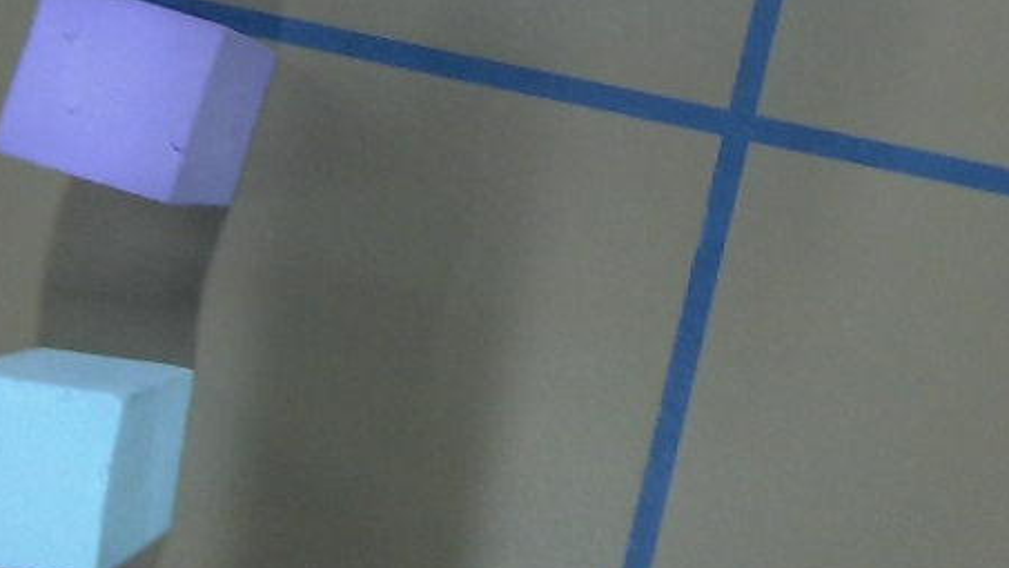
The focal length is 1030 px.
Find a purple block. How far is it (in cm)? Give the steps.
Position in the image: (134, 94)
Endpoints: (20, 61), (252, 132)
Size in the image = sqrt((252 - 20)^2 + (132 - 61)^2) = 243 px
Real size: about 7.8 cm
Distance = focal length * real size / size in the image = 1030 * 7.8 / 243 = 33.1 cm
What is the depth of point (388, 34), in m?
0.373
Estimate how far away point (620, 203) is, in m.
0.366
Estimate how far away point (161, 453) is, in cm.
34.5
